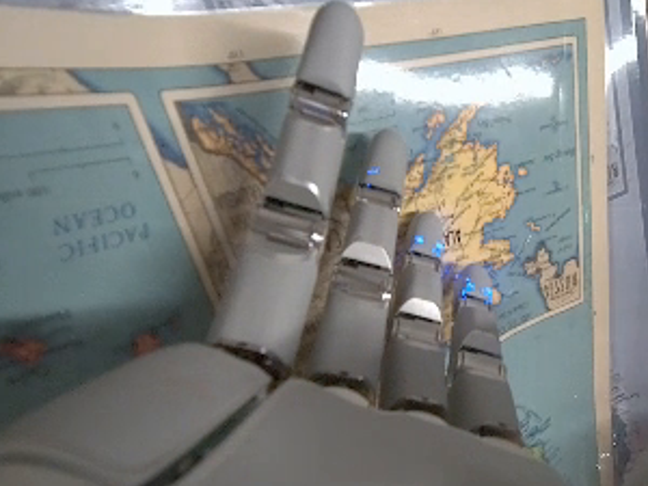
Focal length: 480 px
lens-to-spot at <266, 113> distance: 150mm
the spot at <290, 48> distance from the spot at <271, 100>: 14mm
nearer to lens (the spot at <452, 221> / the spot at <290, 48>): the spot at <290, 48>
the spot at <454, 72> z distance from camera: 163mm
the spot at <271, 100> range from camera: 150mm
